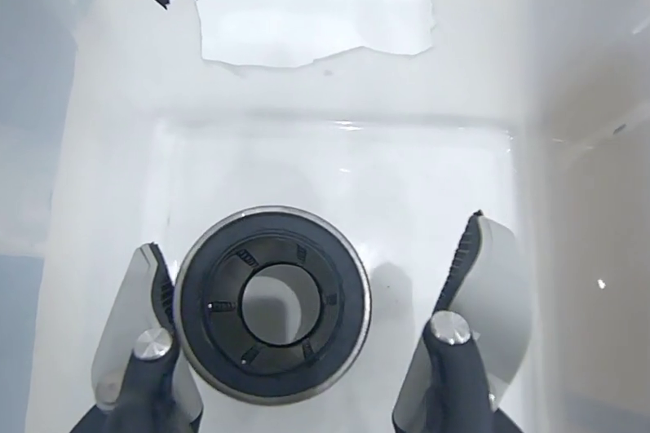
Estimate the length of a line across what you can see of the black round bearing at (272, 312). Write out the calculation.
Real size ≈ 5.2 cm
Edge pixels: (272, 207), (272, 404)
Apparent size = 404 - 207 = 197 px
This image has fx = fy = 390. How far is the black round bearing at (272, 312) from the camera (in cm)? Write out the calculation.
Distance from the camera = focal length × real size / apparent size = 390 × 5.2 / 197 = 10.3 cm
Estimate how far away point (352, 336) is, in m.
0.103
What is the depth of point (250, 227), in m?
0.108
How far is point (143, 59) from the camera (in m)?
0.145
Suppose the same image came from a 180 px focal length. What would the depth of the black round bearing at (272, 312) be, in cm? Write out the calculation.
Distance from the camera = focal length × real size / apparent size = 180 × 5.2 / 197 = 4.8 cm
